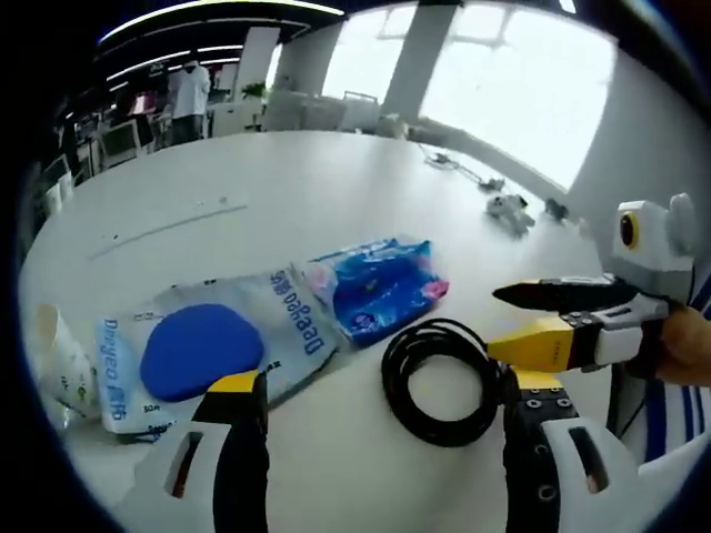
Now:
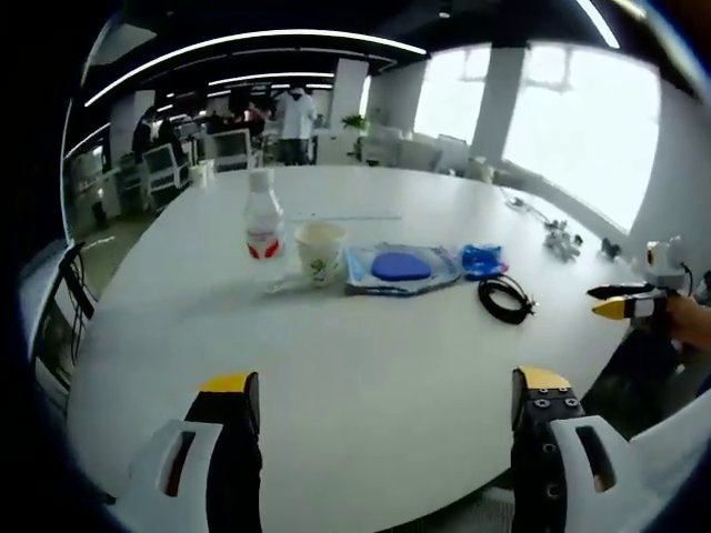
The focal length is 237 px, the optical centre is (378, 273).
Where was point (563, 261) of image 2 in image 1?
[517, 237]
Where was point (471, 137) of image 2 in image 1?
[384, 95]
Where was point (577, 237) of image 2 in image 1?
[520, 199]
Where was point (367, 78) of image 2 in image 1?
[277, 46]
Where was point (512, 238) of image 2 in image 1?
[441, 206]
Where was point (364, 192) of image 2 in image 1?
[211, 172]
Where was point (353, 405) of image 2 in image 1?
out of view
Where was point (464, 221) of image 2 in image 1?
[362, 192]
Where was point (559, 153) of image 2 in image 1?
[486, 108]
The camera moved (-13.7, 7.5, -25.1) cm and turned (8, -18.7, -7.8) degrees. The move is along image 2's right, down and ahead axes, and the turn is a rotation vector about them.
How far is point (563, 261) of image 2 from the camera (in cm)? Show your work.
Same point in image 1: (517, 237)
Lens distortion: too large to triangulate
Depth by eye ≈ 60.6 cm
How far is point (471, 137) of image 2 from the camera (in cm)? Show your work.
Same point in image 1: (384, 95)
Lens distortion: too large to triangulate
Depth by eye ≈ 266.7 cm
